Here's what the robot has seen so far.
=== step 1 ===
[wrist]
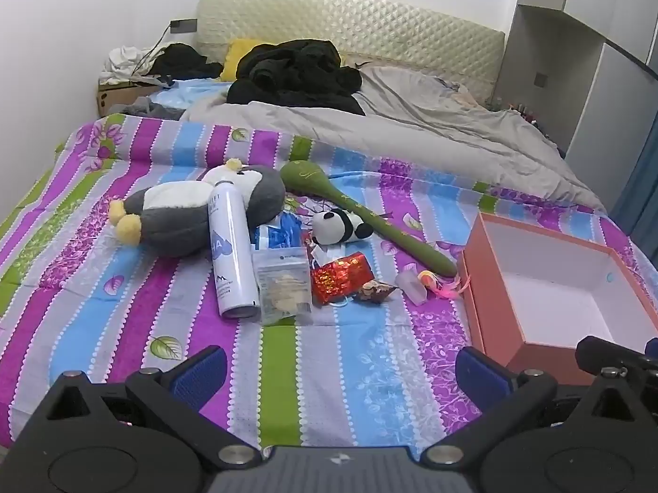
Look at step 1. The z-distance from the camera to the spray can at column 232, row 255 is 0.479m.
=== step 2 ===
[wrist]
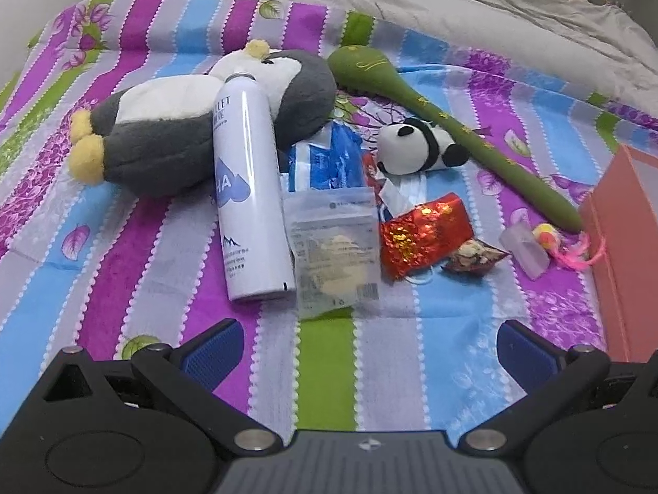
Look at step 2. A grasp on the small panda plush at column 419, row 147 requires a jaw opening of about 0.063m.
